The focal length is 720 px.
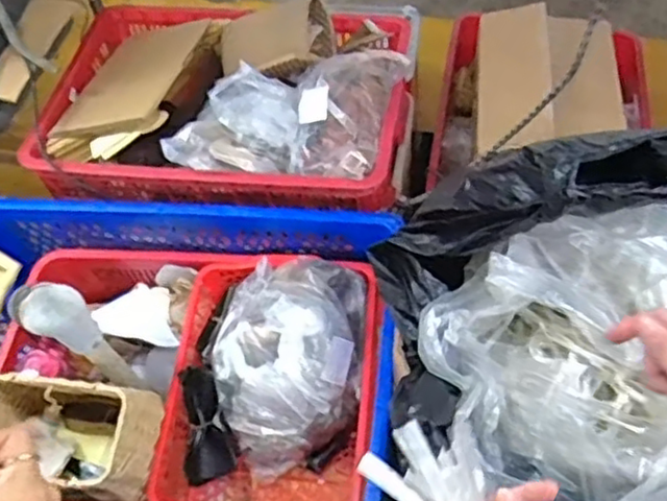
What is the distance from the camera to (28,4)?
1252 mm

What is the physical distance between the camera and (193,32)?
1.29 meters

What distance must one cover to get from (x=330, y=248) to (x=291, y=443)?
0.31 m

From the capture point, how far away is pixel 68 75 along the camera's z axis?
1.33 metres

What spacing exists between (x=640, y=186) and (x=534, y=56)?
2.052 ft

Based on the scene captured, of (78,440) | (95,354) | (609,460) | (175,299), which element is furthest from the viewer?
(175,299)

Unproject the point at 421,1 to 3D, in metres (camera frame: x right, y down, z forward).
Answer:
(0.301, -0.849, 2.448)

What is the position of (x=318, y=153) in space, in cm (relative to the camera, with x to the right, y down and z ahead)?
(-2.3, -15.0, 112.6)

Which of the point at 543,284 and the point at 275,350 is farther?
the point at 275,350

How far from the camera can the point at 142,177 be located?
1.14 m

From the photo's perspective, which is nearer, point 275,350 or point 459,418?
point 459,418

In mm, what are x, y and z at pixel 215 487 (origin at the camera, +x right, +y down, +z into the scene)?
(-181, 363, 1116)

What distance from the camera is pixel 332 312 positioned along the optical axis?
1.06m

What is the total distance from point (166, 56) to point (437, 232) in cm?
68.7

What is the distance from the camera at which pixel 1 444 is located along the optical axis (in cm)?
42.6

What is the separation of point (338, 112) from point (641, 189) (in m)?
0.52

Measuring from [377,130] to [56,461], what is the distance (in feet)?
2.27

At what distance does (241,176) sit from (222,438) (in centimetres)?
39.7

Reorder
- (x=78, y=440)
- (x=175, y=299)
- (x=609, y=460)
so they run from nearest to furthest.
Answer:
(x=609, y=460) < (x=78, y=440) < (x=175, y=299)

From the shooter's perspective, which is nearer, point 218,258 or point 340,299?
point 340,299

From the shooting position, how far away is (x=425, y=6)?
2404mm

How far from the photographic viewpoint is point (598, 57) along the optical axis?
1.30 meters

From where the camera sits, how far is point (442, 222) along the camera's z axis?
832 mm
